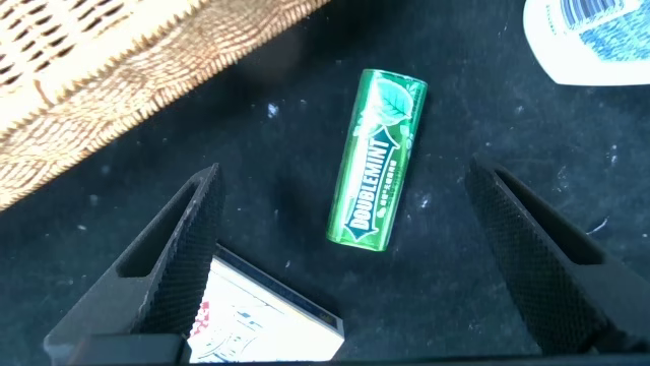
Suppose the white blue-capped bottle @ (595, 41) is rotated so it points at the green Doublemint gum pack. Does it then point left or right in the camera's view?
Left.
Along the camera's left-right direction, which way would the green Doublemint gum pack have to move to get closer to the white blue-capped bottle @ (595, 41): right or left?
Right.
